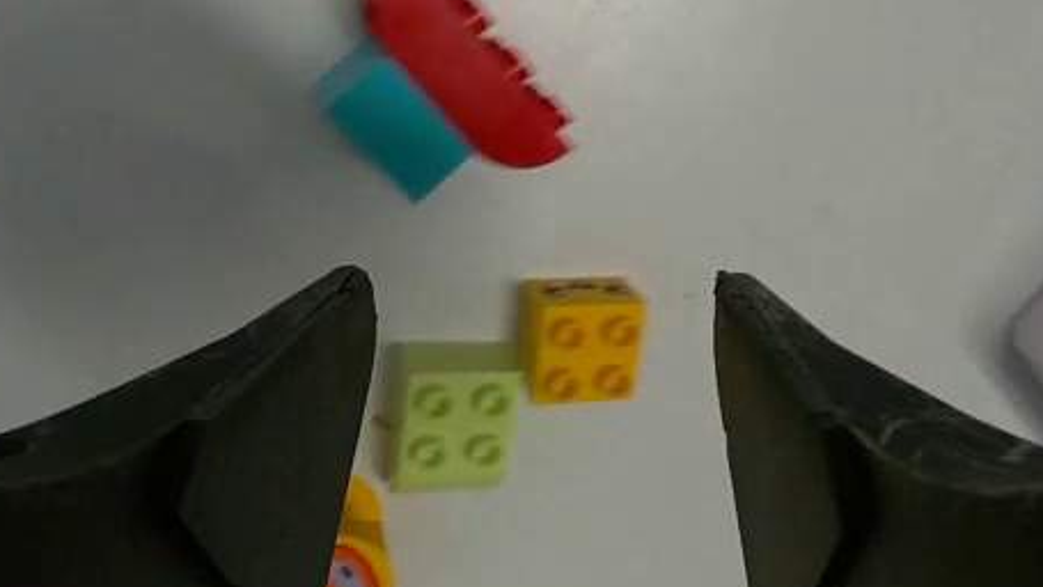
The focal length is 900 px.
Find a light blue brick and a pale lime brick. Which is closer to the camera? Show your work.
Light blue brick: at (390, 124), depth: about 20.6 cm
Pale lime brick: at (455, 416), depth: about 25.0 cm
Comparison: 20.6 < 25.0
Answer: light blue brick
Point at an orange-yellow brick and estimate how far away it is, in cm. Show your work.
Pixel: (583, 338)
Edge pixels: (516, 341), (642, 341)
Apparent size = 642 - 516 = 126 px
Real size: about 3.7 cm
Distance from the camera = focal length * real size / apparent size = 900 * 3.7 / 126 = 26.4 cm
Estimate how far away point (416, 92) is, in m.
0.206
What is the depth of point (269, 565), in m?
0.100
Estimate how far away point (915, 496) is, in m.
0.061
